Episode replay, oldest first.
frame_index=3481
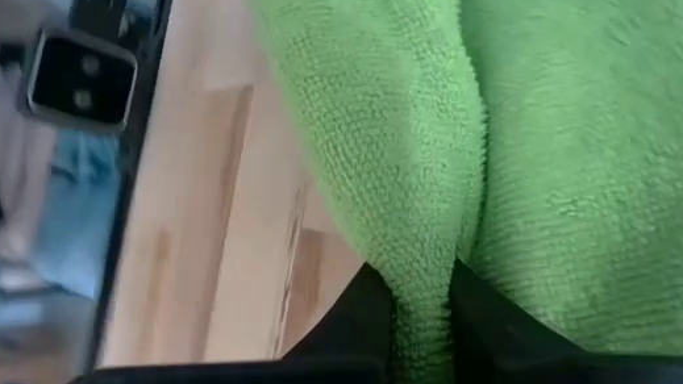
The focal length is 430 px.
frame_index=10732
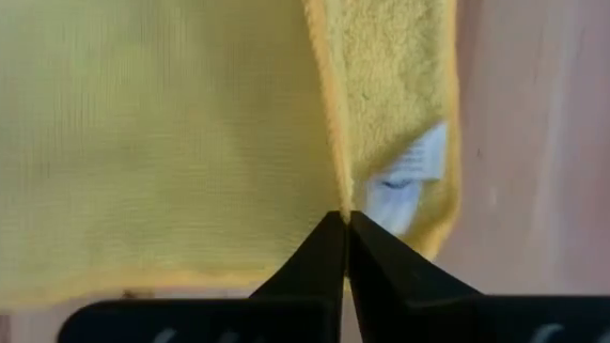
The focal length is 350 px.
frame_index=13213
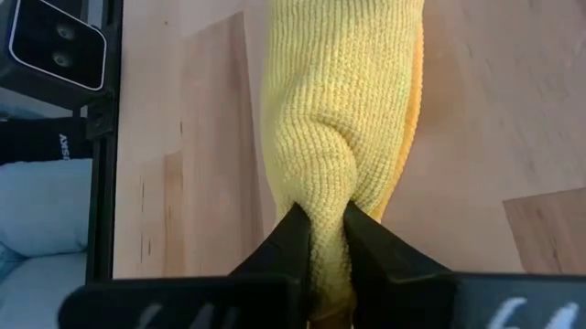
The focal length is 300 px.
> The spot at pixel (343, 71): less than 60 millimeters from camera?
No.
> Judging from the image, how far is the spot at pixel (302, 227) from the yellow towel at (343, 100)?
About 52 millimeters.
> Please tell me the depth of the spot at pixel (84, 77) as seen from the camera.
About 165 millimeters.
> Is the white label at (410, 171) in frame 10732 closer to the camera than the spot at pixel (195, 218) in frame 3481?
Yes.
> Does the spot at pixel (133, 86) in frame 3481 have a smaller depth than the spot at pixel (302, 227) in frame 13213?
No.
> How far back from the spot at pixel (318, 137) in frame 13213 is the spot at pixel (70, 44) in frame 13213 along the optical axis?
About 55 millimeters.
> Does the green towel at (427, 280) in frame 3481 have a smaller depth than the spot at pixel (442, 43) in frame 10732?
Yes.
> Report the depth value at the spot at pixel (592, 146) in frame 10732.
About 125 millimeters.
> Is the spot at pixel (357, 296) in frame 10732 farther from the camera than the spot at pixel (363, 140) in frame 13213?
No.
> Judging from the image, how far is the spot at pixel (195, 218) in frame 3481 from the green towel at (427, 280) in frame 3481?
About 130 millimeters.
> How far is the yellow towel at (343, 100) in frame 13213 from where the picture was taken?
About 111 millimeters.
